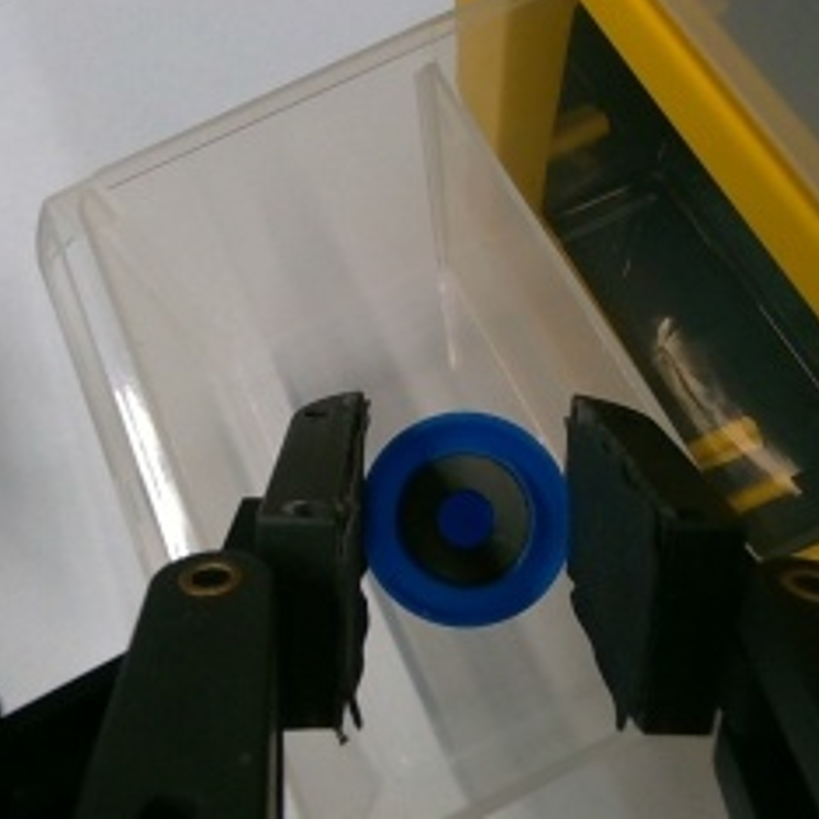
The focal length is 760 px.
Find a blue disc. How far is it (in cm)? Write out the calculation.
Location: (467, 488)
Opposite edges: (465, 414), (465, 624)
Span in pixels = 624 − 414 = 210 px
Physical span ≈ 2.3 cm
Depth = focal length × physical span ÷ span in pixels = 760 × 2.3 ÷ 210 = 8.3 cm
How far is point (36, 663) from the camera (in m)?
0.208
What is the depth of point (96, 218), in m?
0.134
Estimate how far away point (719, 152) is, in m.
0.114
